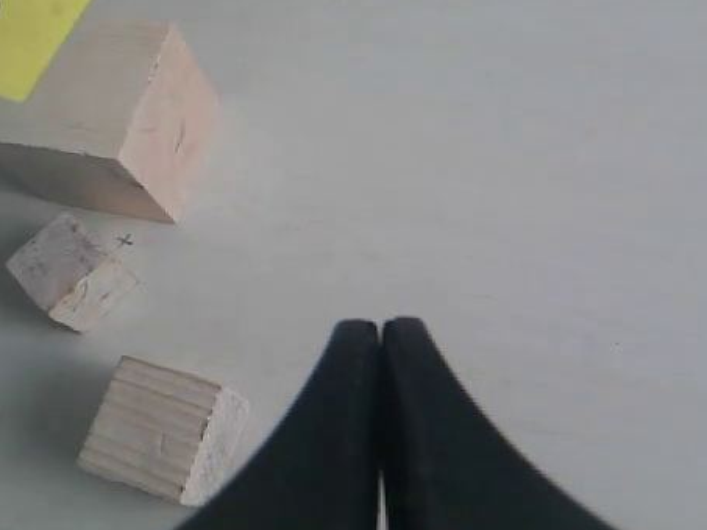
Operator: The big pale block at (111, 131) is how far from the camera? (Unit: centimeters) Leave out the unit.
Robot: 36.2
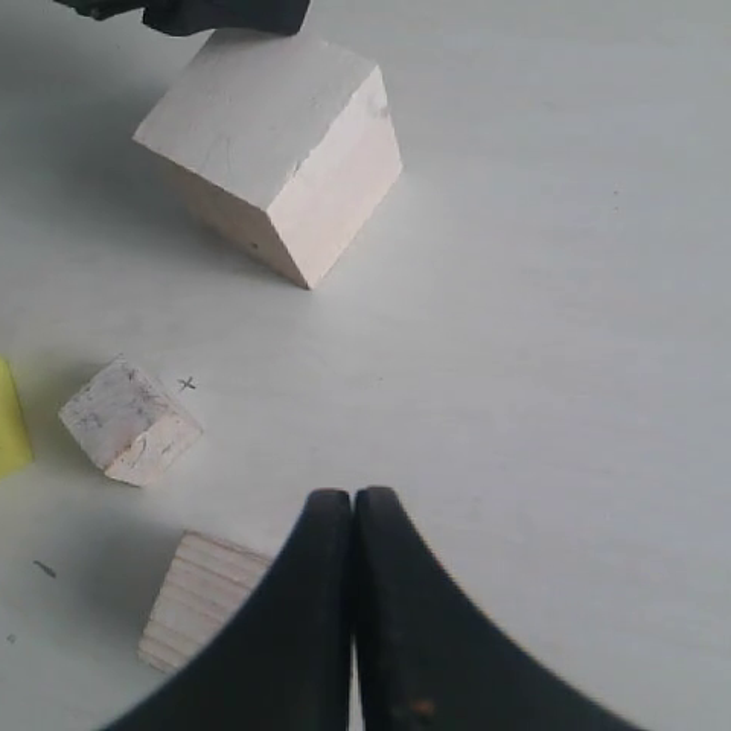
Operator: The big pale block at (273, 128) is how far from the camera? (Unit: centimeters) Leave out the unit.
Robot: 31.9
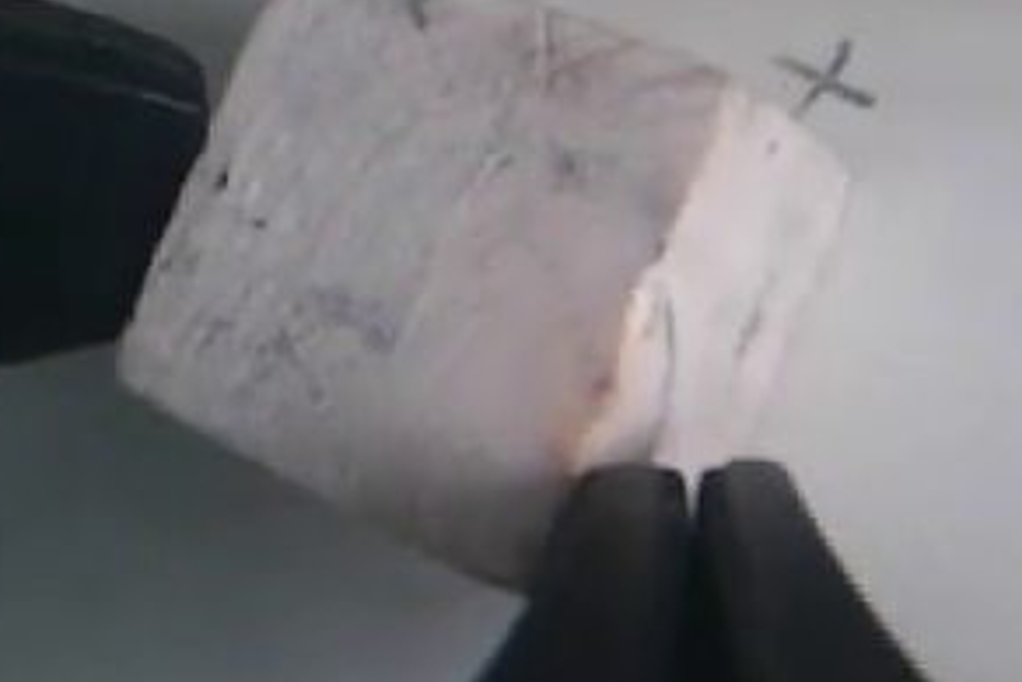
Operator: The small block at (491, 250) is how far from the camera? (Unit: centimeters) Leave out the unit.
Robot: 12.3
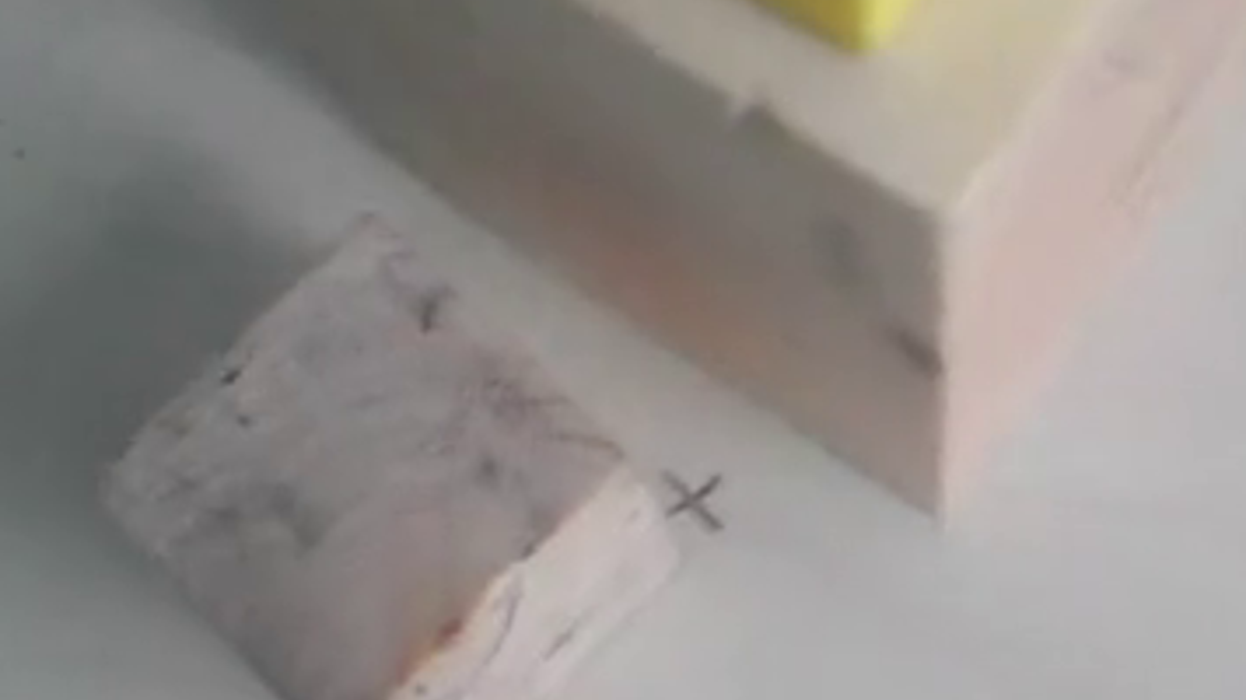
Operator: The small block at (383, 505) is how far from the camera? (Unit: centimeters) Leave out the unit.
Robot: 16.6
